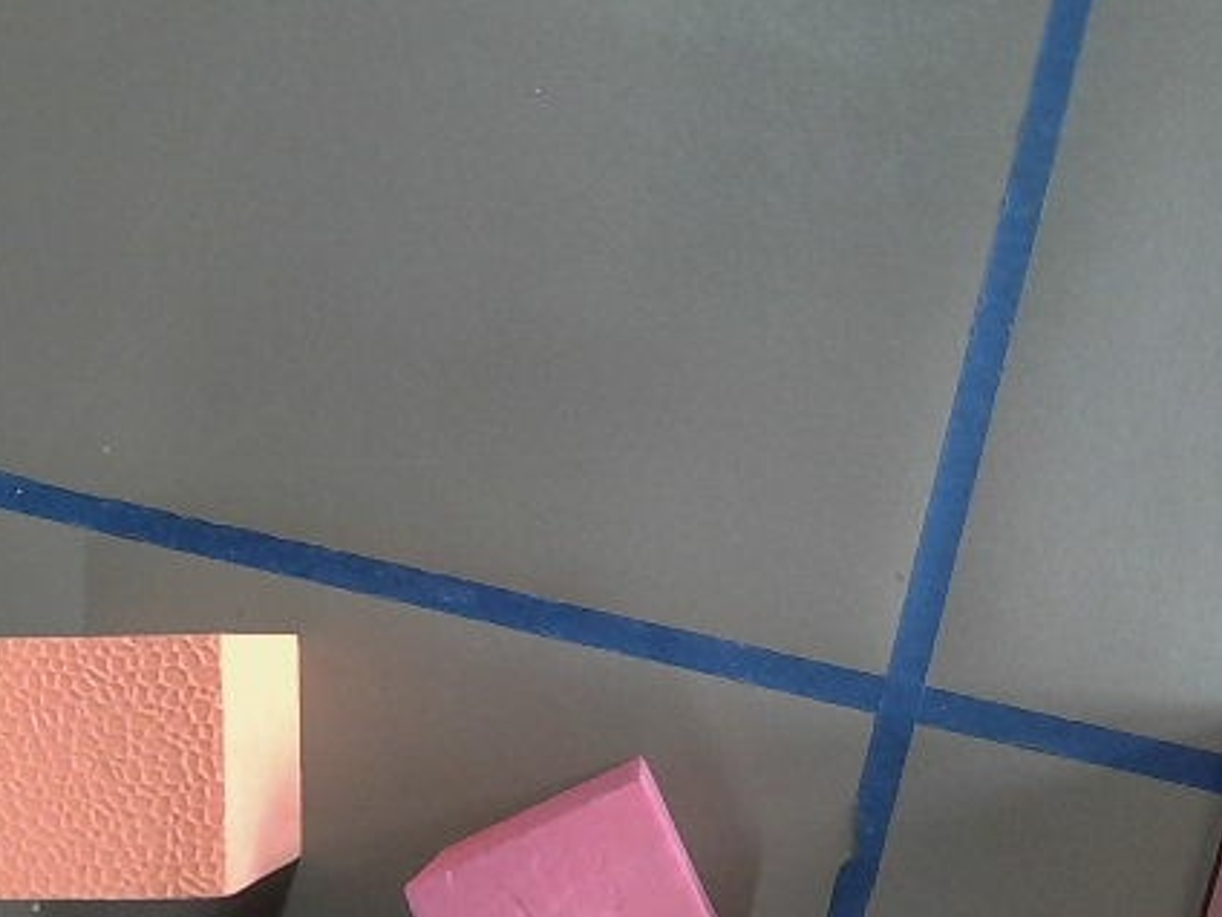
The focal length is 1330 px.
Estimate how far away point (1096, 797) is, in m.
0.34
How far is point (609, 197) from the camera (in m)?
0.35
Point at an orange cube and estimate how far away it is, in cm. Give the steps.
Location: (136, 765)
Endpoints: (136, 635), (136, 901)
Apparent size = 901 - 635 = 266 px
Physical size ≈ 6.0 cm
Depth = focal length × physical size / apparent size = 1330 × 6.0 / 266 = 30.0 cm
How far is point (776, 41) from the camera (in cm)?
34.9
